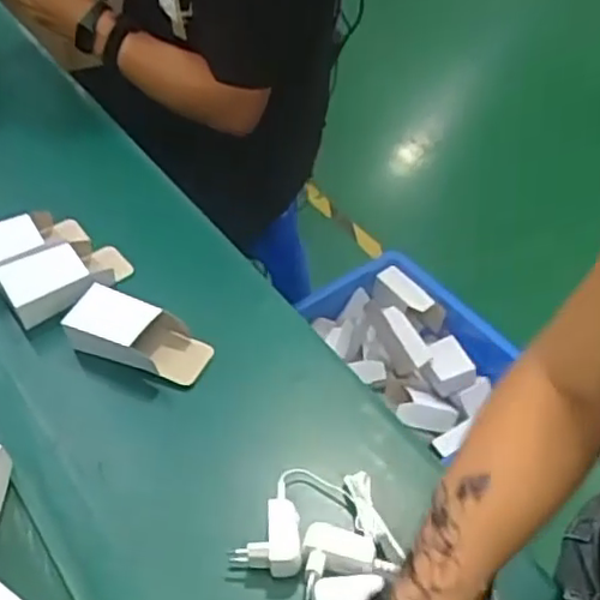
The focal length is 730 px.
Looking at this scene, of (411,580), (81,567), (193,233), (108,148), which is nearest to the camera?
(411,580)

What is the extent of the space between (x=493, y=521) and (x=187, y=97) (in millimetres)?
824

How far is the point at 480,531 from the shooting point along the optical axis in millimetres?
413

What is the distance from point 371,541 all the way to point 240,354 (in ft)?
0.862

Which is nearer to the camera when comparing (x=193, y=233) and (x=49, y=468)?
(x=49, y=468)

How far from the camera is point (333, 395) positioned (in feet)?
2.460

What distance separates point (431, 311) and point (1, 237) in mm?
776

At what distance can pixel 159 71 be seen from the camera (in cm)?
104.6

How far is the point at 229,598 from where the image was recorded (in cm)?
59.2

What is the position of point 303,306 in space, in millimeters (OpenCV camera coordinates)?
(3, 17, 1333)

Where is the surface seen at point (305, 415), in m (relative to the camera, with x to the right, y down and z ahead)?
(0.005, 0.119, 0.735)

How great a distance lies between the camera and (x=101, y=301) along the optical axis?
29.93 inches

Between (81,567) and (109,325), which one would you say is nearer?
(81,567)

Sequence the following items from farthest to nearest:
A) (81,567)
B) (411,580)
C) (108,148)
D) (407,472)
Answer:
(108,148) → (407,472) → (81,567) → (411,580)

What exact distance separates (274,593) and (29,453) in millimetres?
285

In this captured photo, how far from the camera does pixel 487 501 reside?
41.3 cm

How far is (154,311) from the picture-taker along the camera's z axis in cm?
75.1

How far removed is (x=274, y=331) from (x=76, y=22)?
539 mm

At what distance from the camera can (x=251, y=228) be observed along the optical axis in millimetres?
1394

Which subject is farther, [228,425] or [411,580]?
[228,425]

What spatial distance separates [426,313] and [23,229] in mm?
745

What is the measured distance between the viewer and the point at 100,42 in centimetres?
103.8

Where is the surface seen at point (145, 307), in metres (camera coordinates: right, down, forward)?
(-0.163, 0.010, 0.764)
